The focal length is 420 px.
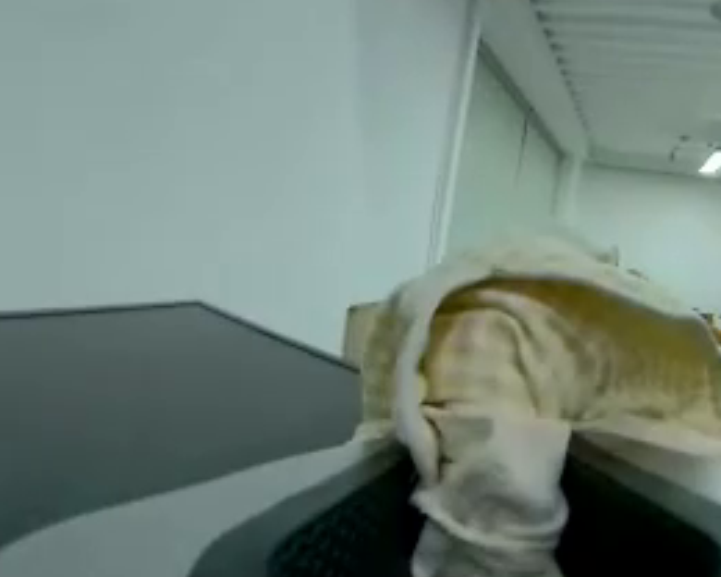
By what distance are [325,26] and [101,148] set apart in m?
0.77

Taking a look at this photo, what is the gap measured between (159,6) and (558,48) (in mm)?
3147

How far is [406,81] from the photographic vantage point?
1609mm

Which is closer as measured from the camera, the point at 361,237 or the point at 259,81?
the point at 259,81

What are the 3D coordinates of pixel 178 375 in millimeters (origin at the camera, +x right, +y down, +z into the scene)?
(-203, 98, 478)

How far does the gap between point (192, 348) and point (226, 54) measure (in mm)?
768

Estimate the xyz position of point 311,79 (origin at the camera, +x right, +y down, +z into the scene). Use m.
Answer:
(-0.172, -0.627, 1.212)

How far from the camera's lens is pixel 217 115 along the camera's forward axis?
100.5 cm

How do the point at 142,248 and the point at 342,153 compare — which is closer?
the point at 142,248

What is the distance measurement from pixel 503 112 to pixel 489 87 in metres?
0.39

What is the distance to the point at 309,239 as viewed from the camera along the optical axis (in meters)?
1.38

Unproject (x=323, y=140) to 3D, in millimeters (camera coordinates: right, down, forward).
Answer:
(-133, -469, 1321)

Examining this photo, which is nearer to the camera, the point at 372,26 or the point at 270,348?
the point at 270,348

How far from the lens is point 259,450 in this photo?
14.14 inches

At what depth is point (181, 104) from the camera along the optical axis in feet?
3.02

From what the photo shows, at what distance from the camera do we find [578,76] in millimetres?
3207

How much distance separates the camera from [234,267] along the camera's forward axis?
1.17 metres

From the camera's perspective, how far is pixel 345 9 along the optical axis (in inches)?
48.31

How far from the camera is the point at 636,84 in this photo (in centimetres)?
299.3

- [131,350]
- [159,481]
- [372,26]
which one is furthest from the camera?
[372,26]

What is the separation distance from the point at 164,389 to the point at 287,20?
41.49 inches

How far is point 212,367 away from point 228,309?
2.255ft

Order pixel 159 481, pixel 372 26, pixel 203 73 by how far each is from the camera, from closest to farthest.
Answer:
pixel 159 481 → pixel 203 73 → pixel 372 26
